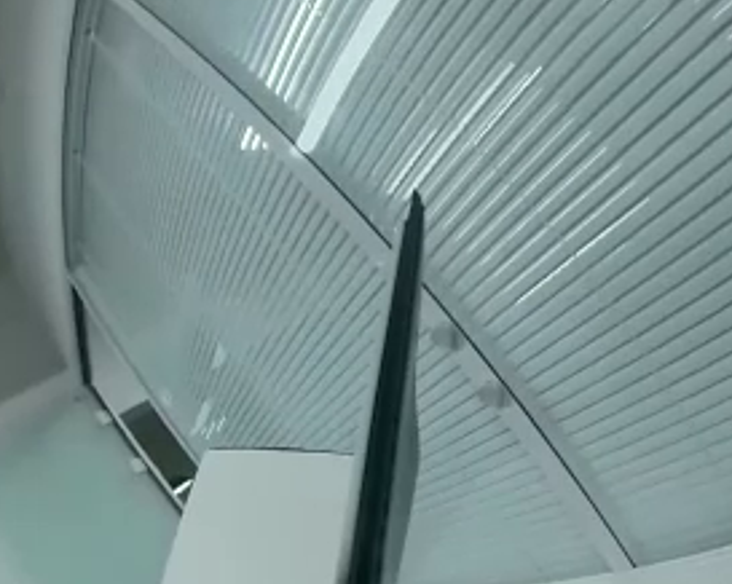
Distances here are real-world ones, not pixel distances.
[INFO] spatial distance point <548, 328> to point <221, 376>: 89.2 cm
[INFO] point <116, 263> camera range: 134.2 cm
[INFO] estimated depth of point <205, 111>: 81.2 cm
[INFO] farther target (point <526, 44>, point <221, 376>): point <221, 376>
[INFO] Euclidean distance point <205, 111> to point <116, 263>: 81.1 cm
[INFO] range to point <105, 526>: 194.1 cm
[INFO] foreground pick, point <548, 328> vs point <28, 539>: point <548, 328>
